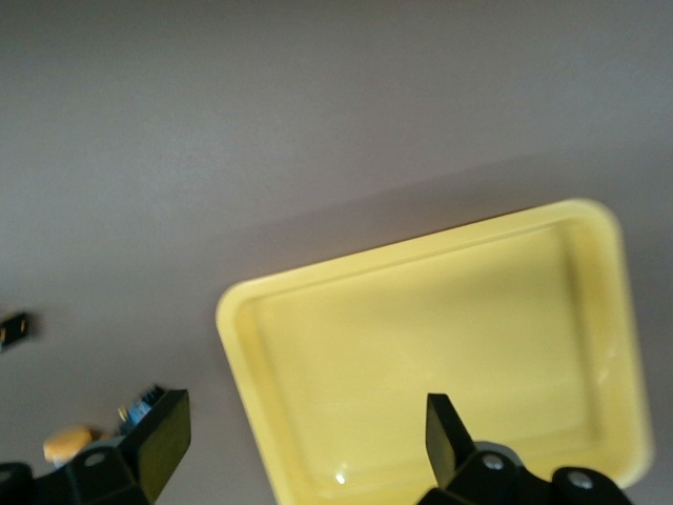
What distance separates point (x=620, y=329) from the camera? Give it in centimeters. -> Roughly 33.4 cm
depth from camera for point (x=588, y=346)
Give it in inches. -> Roughly 14.2 in
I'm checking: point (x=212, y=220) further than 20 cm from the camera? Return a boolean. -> True
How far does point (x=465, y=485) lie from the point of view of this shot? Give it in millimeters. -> Roughly 96 mm
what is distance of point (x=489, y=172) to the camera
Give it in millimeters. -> Roughly 339 mm
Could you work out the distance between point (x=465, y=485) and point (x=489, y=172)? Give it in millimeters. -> Roughly 289 mm
